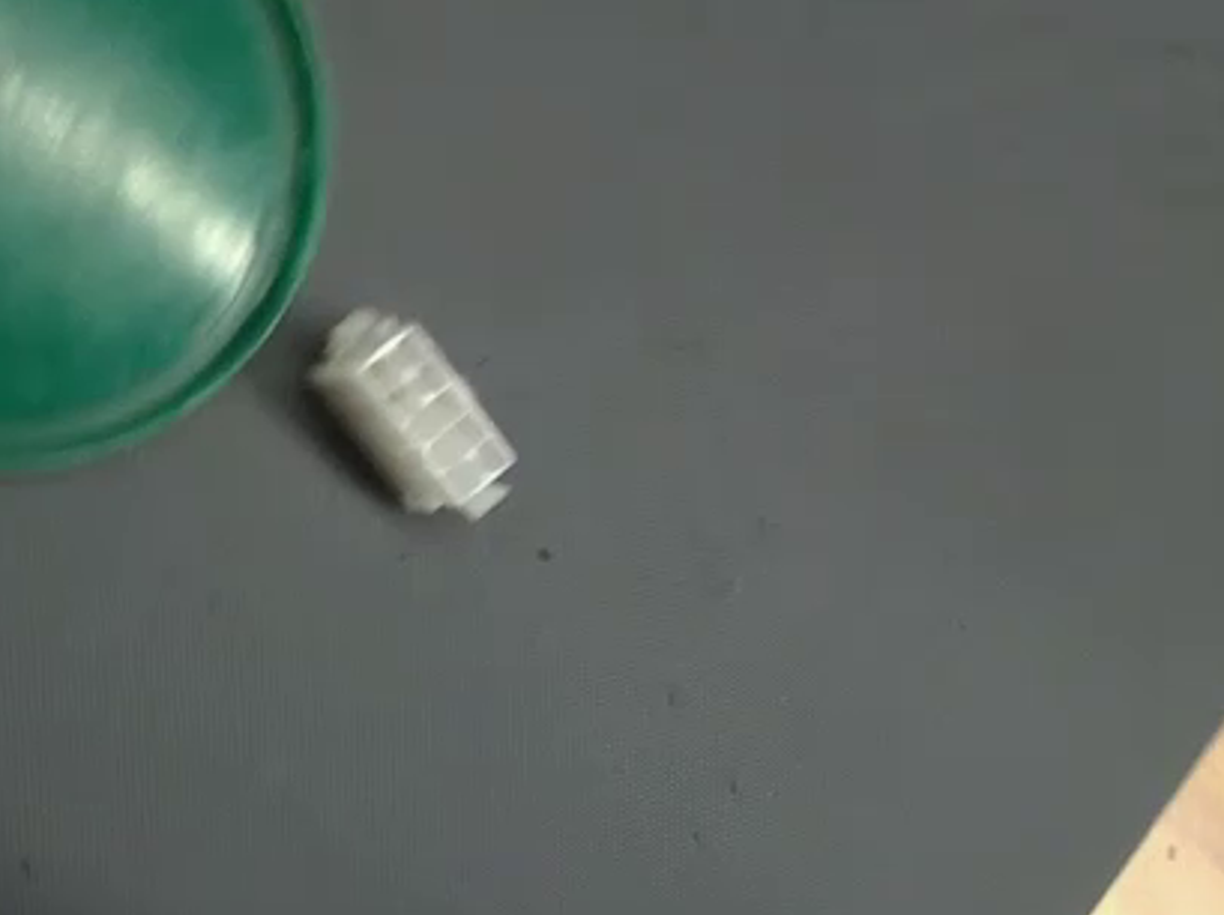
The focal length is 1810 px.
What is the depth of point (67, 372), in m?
0.23
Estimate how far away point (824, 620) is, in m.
0.27
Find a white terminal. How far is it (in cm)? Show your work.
Position in the image: (417, 417)
Edges: (342, 320), (486, 511)
Size in the image = √((486 - 342)² + (511 - 320)²) = 239 px
Real size ≈ 3.2 cm
Depth = focal length × real size / size in the image = 1810 × 3.2 / 239 = 24.2 cm
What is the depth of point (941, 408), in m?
0.27
